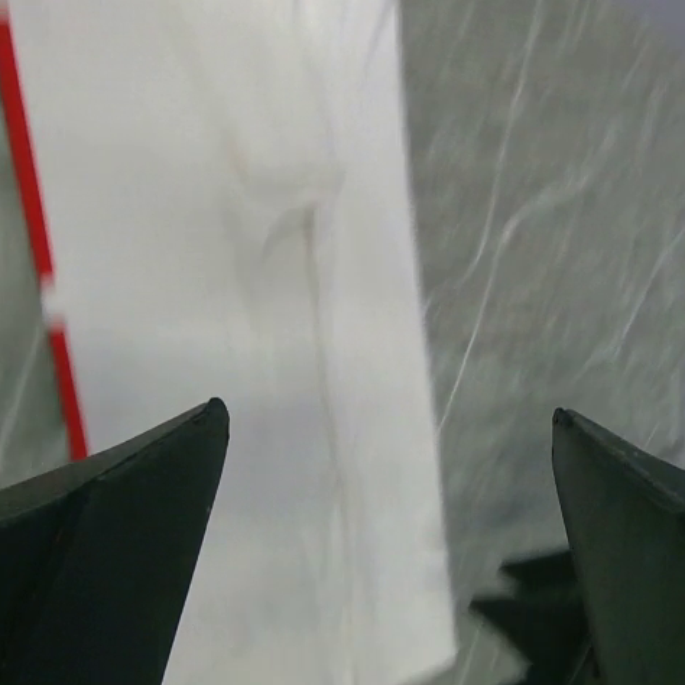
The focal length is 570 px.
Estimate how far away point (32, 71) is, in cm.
29.7
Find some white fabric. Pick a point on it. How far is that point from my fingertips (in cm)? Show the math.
Where the fingertips would meet: at (387, 417), depth ≈ 14.9 cm
White fabric: at (217, 140), depth ≈ 36.1 cm
Forward = object depth - fingertip depth = 36.1 - 14.9 = 21.2 cm
Right of the fingertips ≈ -11.7 cm
Down from the fingertips ≈ -15.2 cm
Distance = sqrt(forward^2 + right^2 + down^2) = sqrt(21.2^2 + (-11.7)^2 + (-15.2)^2) = 28.6 cm
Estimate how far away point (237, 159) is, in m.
0.369
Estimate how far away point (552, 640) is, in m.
0.357
